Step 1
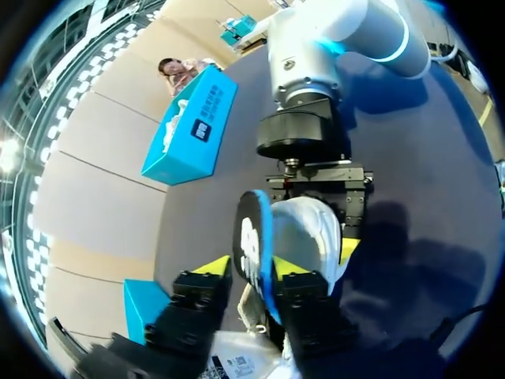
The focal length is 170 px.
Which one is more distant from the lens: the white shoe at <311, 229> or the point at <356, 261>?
the point at <356, 261>
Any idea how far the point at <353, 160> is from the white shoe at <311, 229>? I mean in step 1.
15.4 cm
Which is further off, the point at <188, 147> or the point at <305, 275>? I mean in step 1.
the point at <188, 147>
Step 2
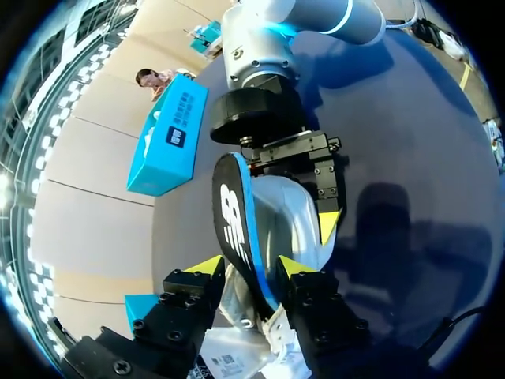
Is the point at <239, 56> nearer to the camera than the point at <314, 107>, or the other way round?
the point at <239, 56>
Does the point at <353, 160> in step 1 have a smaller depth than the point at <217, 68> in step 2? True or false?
true
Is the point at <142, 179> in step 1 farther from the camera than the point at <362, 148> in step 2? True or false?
true
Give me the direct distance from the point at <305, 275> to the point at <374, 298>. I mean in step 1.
15.7 cm
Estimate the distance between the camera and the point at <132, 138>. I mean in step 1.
145.8 cm
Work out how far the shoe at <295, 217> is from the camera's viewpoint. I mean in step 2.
13.4 cm
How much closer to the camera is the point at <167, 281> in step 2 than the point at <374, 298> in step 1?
6.3 cm
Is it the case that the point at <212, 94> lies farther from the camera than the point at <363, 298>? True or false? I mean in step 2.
true
